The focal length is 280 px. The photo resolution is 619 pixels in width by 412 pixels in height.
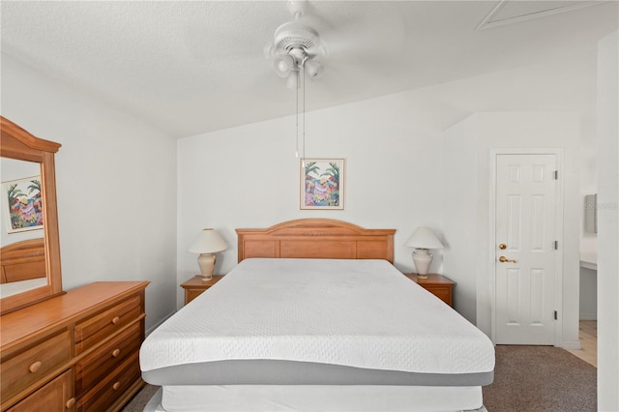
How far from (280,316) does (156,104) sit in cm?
221

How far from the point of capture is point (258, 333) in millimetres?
1482

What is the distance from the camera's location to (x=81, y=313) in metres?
1.62

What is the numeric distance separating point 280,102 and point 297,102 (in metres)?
0.22

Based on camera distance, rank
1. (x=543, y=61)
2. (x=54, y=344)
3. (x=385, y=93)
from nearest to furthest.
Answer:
1. (x=54, y=344)
2. (x=543, y=61)
3. (x=385, y=93)

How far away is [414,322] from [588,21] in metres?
2.53

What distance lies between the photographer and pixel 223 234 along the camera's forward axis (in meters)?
3.64

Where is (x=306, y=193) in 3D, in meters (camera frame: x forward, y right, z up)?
(3.62, -0.04, 0.16)

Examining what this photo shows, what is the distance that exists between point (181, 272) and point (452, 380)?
3268mm

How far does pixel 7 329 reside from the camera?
1.37 metres

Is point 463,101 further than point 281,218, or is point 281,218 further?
point 281,218

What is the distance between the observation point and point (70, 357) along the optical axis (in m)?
1.56

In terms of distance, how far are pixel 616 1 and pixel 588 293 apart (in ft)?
11.1

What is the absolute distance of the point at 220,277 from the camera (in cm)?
346

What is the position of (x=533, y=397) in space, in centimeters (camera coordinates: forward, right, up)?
(213, 170, -145)

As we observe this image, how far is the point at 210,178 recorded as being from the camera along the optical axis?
363 cm

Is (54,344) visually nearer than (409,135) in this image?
Yes

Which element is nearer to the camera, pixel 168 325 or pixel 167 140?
pixel 168 325

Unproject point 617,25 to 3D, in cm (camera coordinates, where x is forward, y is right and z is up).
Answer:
(218, 241, 141)

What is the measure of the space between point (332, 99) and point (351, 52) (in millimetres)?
1099

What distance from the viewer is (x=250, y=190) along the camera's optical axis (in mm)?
3631

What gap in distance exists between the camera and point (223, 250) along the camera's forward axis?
11.0ft

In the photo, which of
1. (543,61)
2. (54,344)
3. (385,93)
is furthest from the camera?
(385,93)
